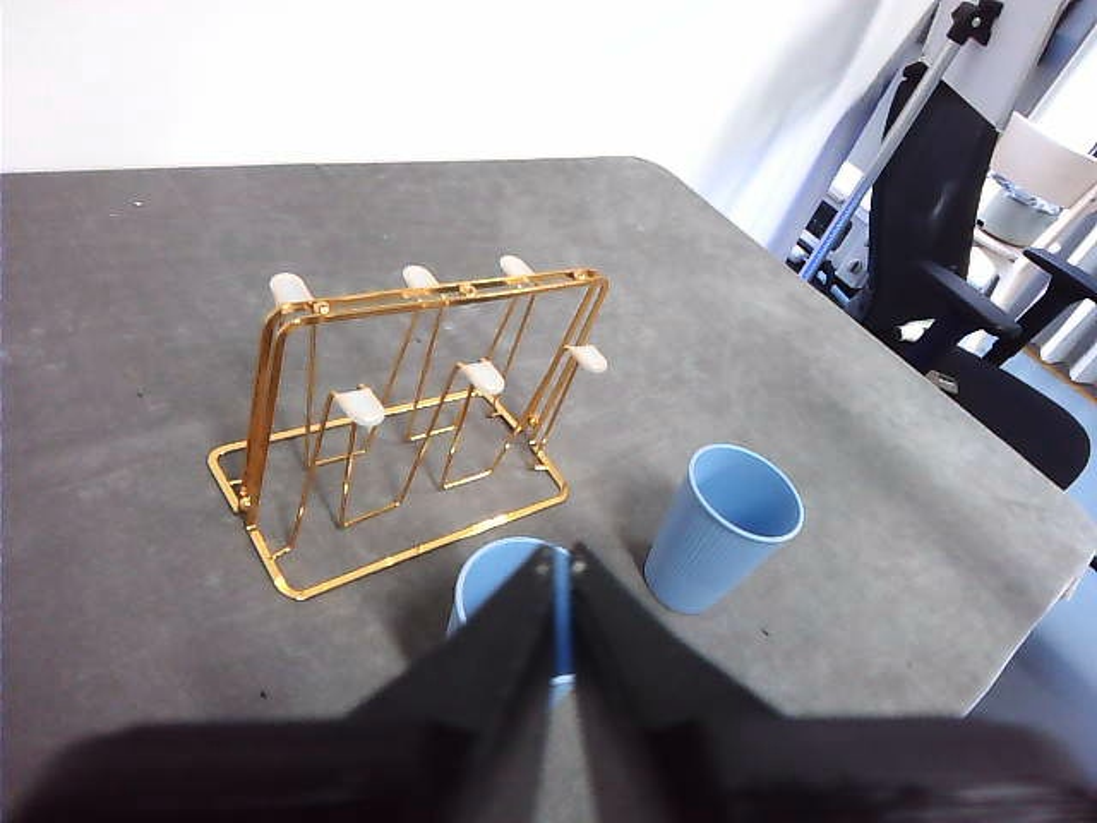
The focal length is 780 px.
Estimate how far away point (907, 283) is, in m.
1.630
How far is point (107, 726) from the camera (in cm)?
38.3
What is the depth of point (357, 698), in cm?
43.6
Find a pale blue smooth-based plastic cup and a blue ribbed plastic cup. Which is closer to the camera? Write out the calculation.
Pale blue smooth-based plastic cup: at (501, 558), depth ≈ 41.2 cm
Blue ribbed plastic cup: at (737, 506), depth ≈ 55.6 cm
Comparison: 41.2 < 55.6
Closer to the camera: pale blue smooth-based plastic cup
